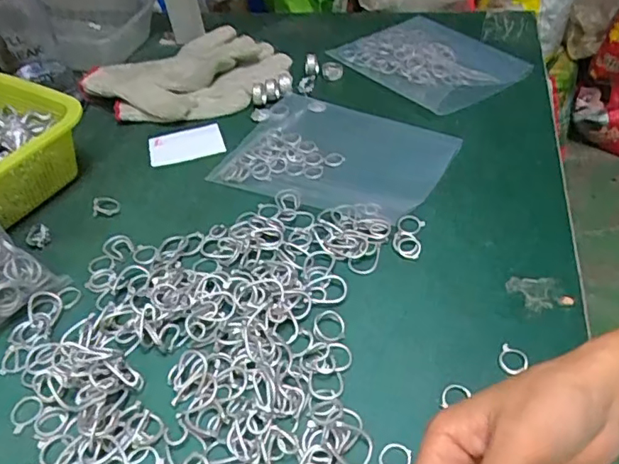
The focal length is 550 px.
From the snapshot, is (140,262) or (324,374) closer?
(324,374)

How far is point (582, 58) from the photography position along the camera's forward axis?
153.6 centimetres

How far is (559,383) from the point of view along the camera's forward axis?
0.230 m

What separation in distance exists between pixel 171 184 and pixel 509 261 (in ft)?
1.045

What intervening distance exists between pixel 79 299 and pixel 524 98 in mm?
453

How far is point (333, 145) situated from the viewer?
537 millimetres

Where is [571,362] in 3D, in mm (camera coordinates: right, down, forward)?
(121, 60, 247)

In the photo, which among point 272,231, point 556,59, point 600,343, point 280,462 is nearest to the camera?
point 600,343

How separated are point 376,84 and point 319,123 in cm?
9.7

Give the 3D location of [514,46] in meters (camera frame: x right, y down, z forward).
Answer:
(0.240, -0.217, 0.632)

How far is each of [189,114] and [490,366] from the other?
417 millimetres

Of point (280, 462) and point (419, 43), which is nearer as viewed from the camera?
point (280, 462)

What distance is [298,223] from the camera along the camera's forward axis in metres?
0.472

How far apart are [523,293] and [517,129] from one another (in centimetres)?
19.6

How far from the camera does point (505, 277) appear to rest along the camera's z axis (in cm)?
40.2

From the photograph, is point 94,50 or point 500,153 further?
point 94,50

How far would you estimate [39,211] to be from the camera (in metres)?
0.532

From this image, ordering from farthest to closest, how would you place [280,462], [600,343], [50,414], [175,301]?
1. [175,301]
2. [50,414]
3. [280,462]
4. [600,343]

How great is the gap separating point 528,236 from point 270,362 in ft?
0.732

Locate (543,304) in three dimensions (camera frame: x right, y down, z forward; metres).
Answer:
(0.166, 0.051, 0.381)

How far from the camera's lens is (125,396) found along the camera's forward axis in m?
0.366

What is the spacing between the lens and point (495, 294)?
0.396 meters

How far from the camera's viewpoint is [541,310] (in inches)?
14.92
